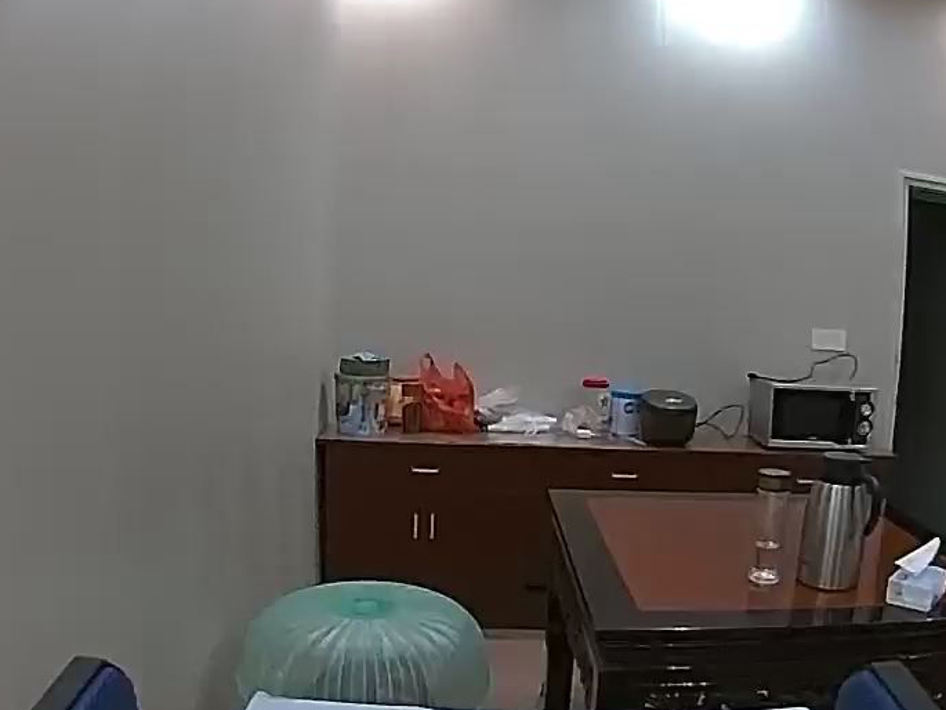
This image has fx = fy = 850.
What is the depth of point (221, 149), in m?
1.80
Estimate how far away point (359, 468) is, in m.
3.21
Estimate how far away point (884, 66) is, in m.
3.45
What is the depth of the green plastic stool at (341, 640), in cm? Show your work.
Real size ≈ 52.1 cm
Endpoints: (246, 635), (485, 648)
Size in pixels = √((485 - 246)² + (648 - 635)²) = 239 px
Depth = focal length · real size / size in pixels = 850 · 52.1 / 239 = 185.3 cm
